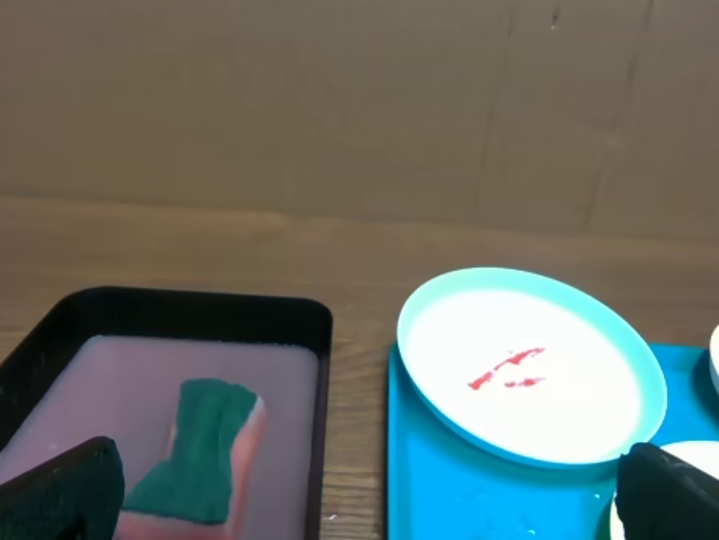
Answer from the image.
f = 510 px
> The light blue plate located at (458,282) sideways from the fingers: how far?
right by 7.0 cm
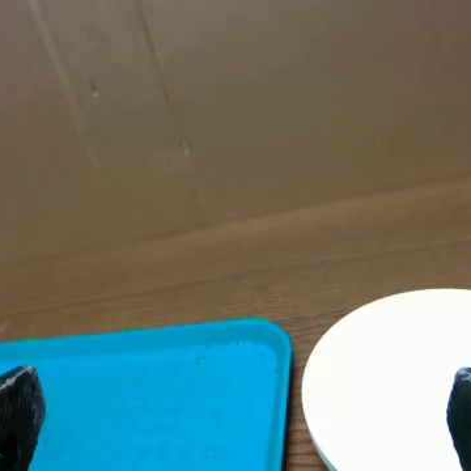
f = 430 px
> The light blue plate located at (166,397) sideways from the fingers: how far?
left by 6.5 cm
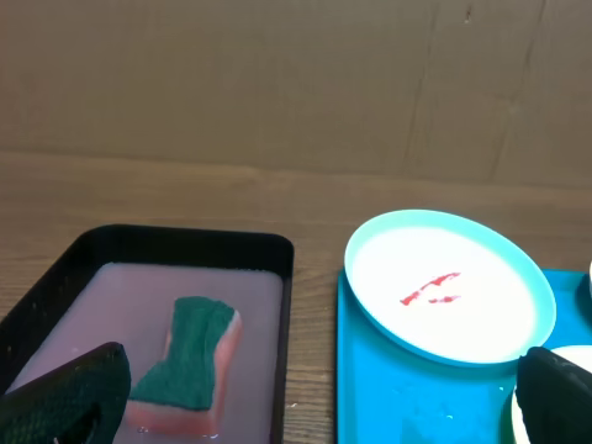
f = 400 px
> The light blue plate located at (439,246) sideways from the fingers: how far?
right by 11.8 cm
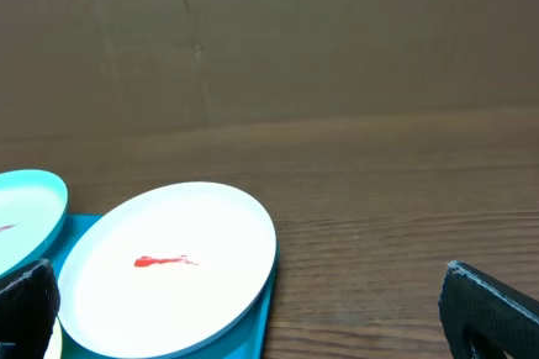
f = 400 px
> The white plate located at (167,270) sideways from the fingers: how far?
left by 6.9 cm
